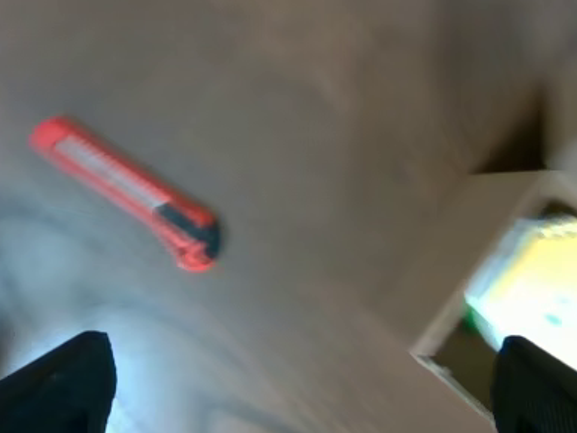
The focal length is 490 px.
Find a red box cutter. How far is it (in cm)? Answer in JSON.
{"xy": [181, 221], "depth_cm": 34.5}
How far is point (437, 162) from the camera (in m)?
0.38
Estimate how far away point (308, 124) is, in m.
0.36
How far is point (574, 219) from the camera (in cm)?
28.9
